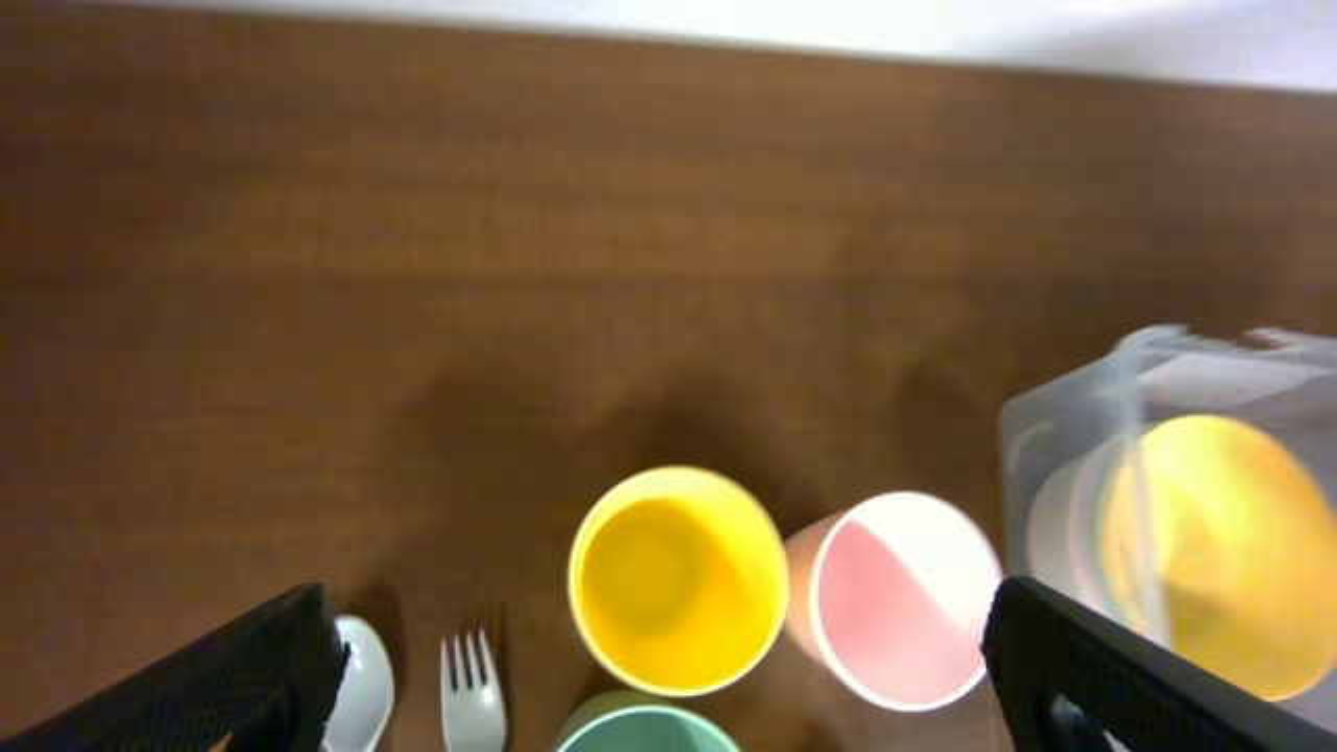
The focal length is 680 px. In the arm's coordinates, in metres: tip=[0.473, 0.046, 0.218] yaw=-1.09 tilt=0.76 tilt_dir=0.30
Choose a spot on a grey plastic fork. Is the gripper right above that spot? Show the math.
Grey plastic fork: at (471, 682)
Going straight down, the gripper lands at: (587, 590)
Offset right in the image ~ -0.048 m
Offset up in the image ~ -0.038 m
Image right, in the arm's axes = (cos(yaw), sin(yaw)) = (cos(-1.09), sin(-1.09)) = (0.462, -0.887)
Image up, in the arm's axes = (-sin(yaw), cos(yaw)) = (0.887, 0.462)
Move = offset right * image right + offset up * image up = -0.048 * (0.462, -0.887) + (-0.038) * (0.887, 0.462) = (-0.056, 0.025) m
Target = tip + move = (0.473, 0.046) + (-0.056, 0.025) = (0.417, 0.071) m
Distance to move = sqrt((-0.056)**2 + 0.025**2) = 0.061 m
Lined up (within 0.02 m)? 0.061 >= 0.02, so no
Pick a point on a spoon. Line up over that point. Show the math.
Spoon: at (364, 700)
Going straight down, the gripper lands at: (587, 590)
Offset right in the image ~ -0.090 m
Offset up in the image ~ -0.045 m
Image right, in the arm's axes = (cos(yaw), sin(yaw)) = (cos(-1.09), sin(-1.09)) = (0.462, -0.887)
Image up, in the arm's axes = (-sin(yaw), cos(yaw)) = (0.887, 0.462)
Move = offset right * image right + offset up * image up = -0.090 * (0.462, -0.887) + (-0.045) * (0.887, 0.462) = (-0.081, 0.059) m
Target = tip + move = (0.473, 0.046) + (-0.081, 0.059) = (0.392, 0.105) m
Distance to move = sqrt((-0.081)**2 + 0.059**2) = 0.100 m
Lined up to begin with (within 0.02 m)? 0.100 >= 0.02, so no
